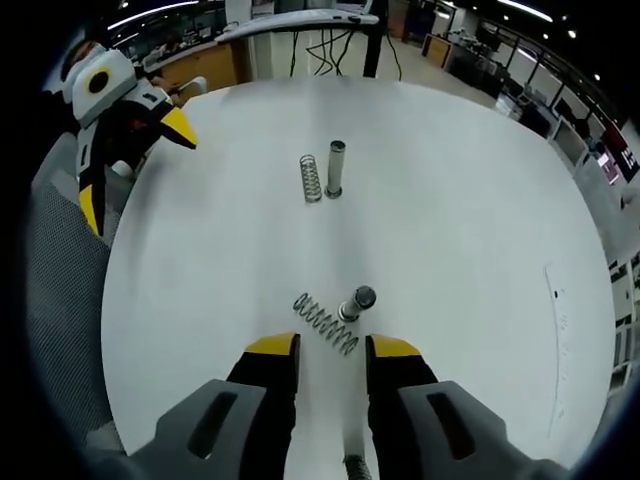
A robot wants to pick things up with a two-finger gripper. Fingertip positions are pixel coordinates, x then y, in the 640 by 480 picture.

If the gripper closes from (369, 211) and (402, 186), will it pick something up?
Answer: No

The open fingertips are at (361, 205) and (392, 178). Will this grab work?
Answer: No

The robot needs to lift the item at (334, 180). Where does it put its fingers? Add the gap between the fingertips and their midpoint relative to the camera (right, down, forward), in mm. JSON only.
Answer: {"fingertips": [[311, 163], [359, 185]], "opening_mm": 47, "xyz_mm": [5, -59, 171]}

